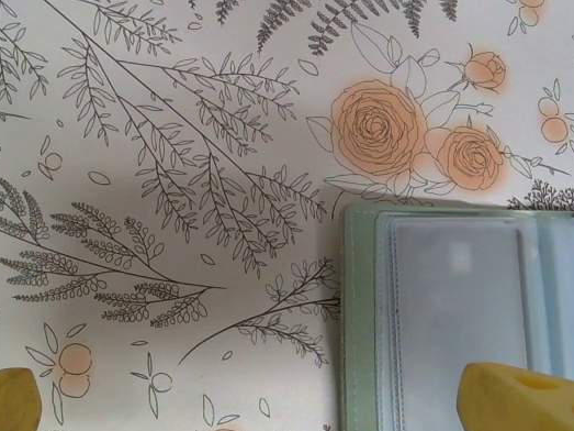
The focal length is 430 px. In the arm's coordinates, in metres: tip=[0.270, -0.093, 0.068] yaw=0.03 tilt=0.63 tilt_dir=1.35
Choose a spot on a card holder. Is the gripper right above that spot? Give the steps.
Card holder: pixel (440, 327)
Where the gripper would land: (220, 353)
Offset right in the image ≈ 0.078 m
Offset up in the image ≈ 0.008 m
Image right, in the arm's axes = (cos(yaw), sin(yaw)) = (cos(0.03), sin(0.03)) = (1.000, 0.030)
Image up, in the arm's axes = (-sin(yaw), cos(yaw)) = (-0.030, 1.000)
Move = offset right × image right + offset up × image up = 0.078 × (1.000, 0.030) + 0.008 × (-0.030, 1.000) = (0.078, 0.010) m
Goal = tip + move = (0.270, -0.093) + (0.078, 0.010) = (0.348, -0.083) m
Distance to move = √(0.078² + 0.010²) = 0.079 m
Lined up (within 0.02 m)? 0.079 ≥ 0.02, so no
